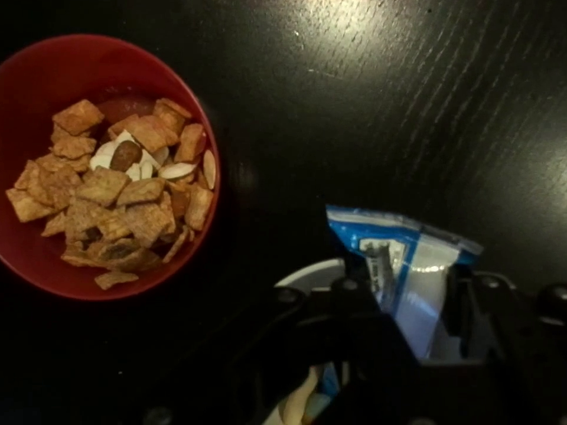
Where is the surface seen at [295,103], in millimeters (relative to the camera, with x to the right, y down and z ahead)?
(7, -59, 236)

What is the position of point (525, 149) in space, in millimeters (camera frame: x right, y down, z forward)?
(130, -34, 224)

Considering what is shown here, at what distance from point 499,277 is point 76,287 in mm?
185

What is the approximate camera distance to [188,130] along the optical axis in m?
0.221

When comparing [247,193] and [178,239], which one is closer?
[178,239]

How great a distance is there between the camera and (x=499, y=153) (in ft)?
0.741

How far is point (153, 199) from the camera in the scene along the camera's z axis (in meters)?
0.197

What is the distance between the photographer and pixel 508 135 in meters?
0.225

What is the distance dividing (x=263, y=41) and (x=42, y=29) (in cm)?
12.1

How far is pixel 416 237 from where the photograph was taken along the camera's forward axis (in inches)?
5.90

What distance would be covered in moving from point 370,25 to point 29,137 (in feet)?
0.606

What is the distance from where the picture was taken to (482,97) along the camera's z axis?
0.736 ft

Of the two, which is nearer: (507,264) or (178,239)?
(178,239)

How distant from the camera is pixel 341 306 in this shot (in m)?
0.114

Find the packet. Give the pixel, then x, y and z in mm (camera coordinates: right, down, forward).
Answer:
(419,294), at (46, 28, 145)

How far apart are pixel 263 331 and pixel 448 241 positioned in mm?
80

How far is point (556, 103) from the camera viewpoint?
22.0cm
